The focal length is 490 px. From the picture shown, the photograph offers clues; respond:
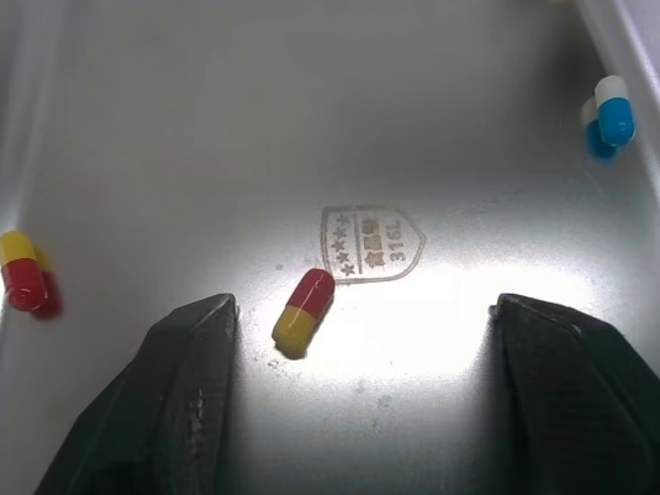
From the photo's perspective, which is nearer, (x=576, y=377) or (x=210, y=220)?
(x=576, y=377)

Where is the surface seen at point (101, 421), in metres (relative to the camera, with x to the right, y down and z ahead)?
(-0.029, 0.022, 0.062)

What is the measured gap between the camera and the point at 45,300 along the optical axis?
0.351ft

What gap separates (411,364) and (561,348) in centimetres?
3.2

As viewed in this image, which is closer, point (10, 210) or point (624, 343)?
point (624, 343)

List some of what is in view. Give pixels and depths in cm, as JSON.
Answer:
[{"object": "red-yellow capsule", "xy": [304, 310], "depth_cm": 10.2}]

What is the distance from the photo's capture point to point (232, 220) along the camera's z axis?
119 millimetres

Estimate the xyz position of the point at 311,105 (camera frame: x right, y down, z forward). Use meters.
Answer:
(-0.005, -0.038, 0.133)

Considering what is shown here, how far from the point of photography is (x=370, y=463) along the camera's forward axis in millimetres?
94

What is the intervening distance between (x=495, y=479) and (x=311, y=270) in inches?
2.18

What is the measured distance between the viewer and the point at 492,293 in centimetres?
10.8

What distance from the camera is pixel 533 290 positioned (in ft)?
0.351

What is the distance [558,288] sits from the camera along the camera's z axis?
0.107 m

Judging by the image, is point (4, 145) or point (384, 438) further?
point (4, 145)

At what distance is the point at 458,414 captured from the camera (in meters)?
0.097

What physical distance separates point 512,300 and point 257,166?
0.070 metres

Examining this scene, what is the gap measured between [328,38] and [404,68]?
24mm

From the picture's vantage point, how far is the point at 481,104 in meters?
0.130
